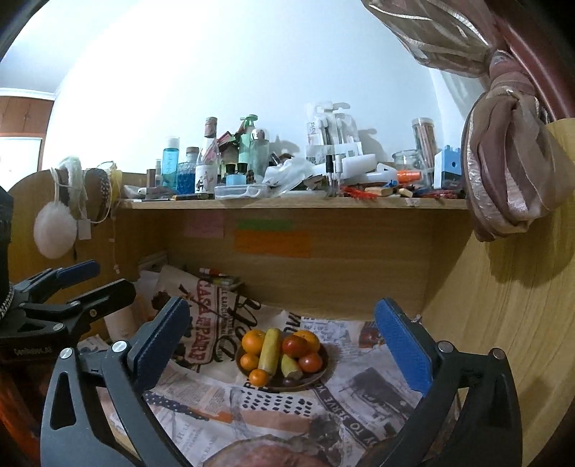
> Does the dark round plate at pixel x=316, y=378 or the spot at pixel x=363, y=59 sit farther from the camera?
The spot at pixel x=363, y=59
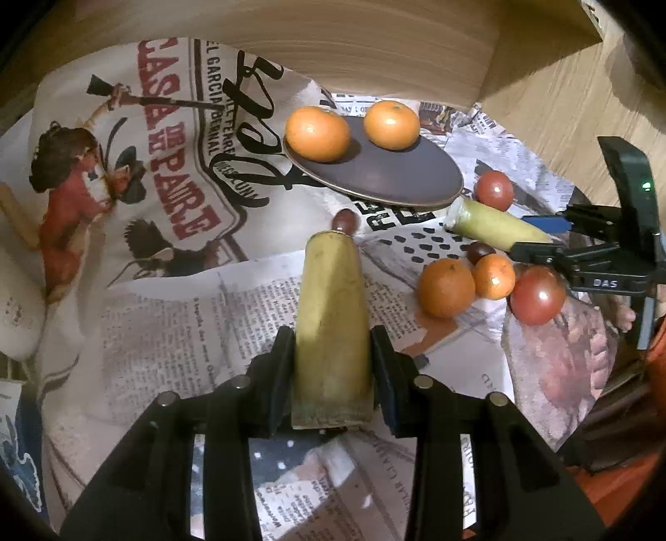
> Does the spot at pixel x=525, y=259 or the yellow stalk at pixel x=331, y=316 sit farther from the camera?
The spot at pixel x=525, y=259
